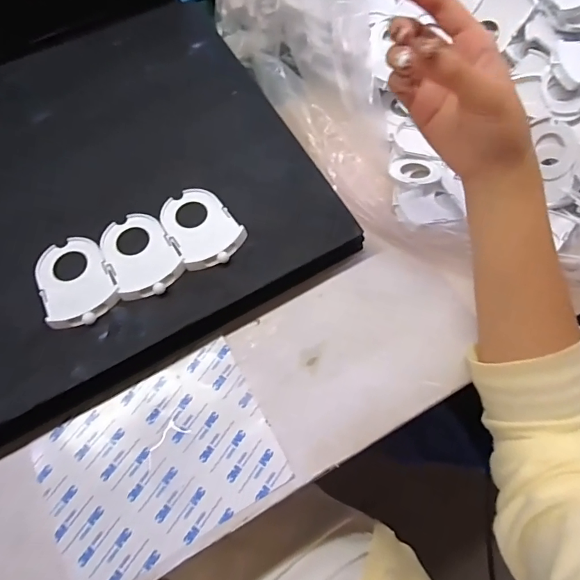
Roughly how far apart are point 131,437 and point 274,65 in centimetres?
39.7

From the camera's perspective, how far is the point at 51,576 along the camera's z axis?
1.100ft

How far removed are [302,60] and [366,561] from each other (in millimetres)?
539

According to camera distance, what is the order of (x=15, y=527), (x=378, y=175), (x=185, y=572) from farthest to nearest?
(x=185, y=572), (x=378, y=175), (x=15, y=527)

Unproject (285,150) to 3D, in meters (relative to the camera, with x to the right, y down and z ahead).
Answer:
(-0.004, -0.139, 0.432)

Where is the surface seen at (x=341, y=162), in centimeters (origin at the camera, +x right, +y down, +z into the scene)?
(5.2, -13.1, 44.2)

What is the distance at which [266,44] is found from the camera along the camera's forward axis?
19.81 inches

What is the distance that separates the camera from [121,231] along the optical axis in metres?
0.395

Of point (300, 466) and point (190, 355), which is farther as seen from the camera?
point (190, 355)

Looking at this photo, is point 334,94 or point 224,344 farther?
point 334,94

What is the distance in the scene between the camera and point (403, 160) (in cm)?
43.6

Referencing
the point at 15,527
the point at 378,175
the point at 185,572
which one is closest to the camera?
the point at 15,527

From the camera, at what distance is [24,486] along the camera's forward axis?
360 mm

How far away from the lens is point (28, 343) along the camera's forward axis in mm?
380

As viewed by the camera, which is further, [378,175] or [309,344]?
[378,175]

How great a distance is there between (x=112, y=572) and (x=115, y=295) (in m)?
0.205

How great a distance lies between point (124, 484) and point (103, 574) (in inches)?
2.35

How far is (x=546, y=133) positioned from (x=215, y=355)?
364 mm

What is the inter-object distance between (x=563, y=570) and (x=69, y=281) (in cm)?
40.1

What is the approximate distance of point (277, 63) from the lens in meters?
0.472

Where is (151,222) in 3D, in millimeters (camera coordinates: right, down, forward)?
(-124, -61, 395)

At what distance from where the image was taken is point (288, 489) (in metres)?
0.350

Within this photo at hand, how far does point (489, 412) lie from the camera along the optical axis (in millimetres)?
371
